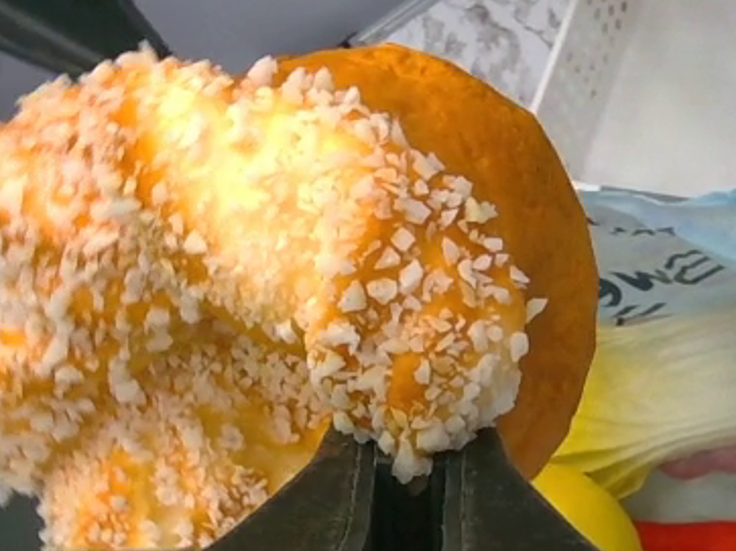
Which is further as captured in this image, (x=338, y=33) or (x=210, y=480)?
(x=338, y=33)

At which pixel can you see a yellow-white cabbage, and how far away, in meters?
(696, 395), 0.398 meters

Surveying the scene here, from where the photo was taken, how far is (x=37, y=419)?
0.14m

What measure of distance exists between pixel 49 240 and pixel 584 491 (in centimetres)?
30.2

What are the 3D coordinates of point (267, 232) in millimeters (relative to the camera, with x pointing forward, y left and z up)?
(116, 14, 6)

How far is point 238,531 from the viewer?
0.08 metres

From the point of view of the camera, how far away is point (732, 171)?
503 millimetres

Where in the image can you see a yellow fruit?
[586,517]

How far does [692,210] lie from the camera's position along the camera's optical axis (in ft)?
0.79

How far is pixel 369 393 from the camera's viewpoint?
0.11m

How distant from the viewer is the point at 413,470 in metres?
0.10

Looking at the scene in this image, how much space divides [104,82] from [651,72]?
0.51 metres

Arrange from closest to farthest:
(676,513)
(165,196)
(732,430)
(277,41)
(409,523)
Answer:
(409,523), (165,196), (732,430), (676,513), (277,41)

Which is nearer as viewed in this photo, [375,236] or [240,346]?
[375,236]

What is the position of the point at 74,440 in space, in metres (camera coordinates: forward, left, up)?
(0.145, 0.051, -0.029)

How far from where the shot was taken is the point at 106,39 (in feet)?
0.48

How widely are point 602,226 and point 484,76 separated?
0.35m

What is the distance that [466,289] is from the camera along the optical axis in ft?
0.36
